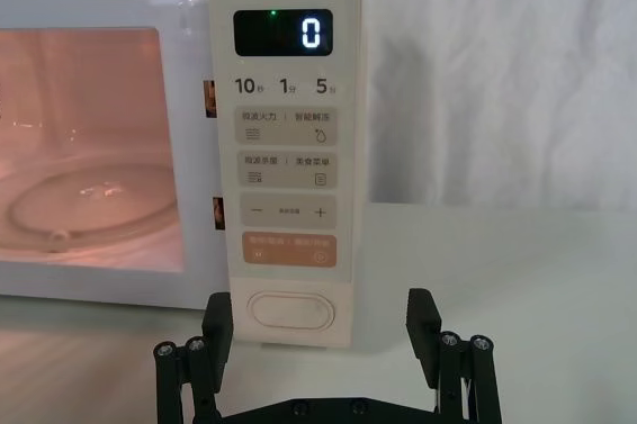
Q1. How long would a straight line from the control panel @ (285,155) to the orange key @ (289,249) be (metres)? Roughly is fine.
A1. It's about 0.06 metres.

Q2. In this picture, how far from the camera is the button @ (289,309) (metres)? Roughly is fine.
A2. Estimated at 0.30 metres.

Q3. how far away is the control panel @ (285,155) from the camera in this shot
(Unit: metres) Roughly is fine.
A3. I'd estimate 0.26 metres.

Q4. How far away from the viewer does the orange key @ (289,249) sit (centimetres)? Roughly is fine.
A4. Approximately 28 centimetres.

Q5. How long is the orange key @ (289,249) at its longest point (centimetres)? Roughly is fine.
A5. 6 centimetres or so.

